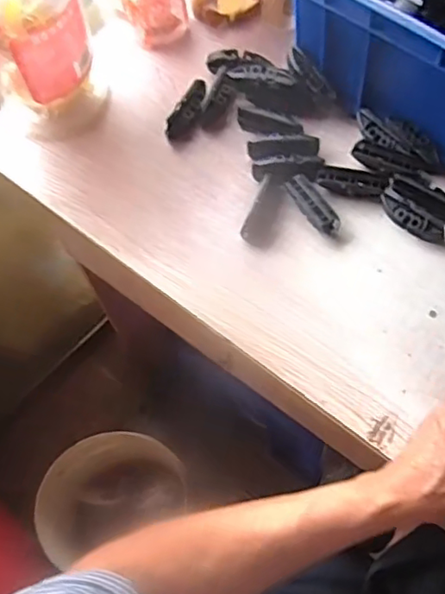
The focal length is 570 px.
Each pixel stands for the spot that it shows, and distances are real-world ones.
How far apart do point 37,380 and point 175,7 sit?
834 millimetres

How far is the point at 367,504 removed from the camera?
0.370 metres

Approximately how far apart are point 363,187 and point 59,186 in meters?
0.302

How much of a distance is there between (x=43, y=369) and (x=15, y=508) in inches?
12.18

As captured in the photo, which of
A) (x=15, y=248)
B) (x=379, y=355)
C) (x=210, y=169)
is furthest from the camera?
(x=15, y=248)

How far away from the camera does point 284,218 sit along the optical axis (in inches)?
22.46

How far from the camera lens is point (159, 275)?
554 millimetres

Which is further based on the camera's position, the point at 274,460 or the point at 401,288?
the point at 274,460

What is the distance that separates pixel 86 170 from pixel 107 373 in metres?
0.749

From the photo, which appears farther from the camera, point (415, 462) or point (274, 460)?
point (274, 460)

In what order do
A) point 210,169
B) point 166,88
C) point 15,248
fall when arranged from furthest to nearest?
point 15,248, point 166,88, point 210,169

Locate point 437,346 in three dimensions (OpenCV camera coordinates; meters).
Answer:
(0.194, 0.047, 0.492)

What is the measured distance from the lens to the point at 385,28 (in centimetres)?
53.8

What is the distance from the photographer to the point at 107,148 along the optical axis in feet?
2.116

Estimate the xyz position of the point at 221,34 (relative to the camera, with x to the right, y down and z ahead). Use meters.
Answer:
(0.004, -0.293, 0.725)

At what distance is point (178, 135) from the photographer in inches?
24.98

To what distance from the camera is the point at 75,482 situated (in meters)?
1.036

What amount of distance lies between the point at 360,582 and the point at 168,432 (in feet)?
2.543

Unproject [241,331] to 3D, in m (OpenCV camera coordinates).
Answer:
(0.019, 0.036, 0.521)

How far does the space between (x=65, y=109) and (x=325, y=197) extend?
0.917 ft

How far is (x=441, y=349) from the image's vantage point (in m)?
0.490

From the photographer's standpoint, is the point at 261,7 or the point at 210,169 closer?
the point at 210,169

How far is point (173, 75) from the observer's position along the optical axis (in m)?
0.696
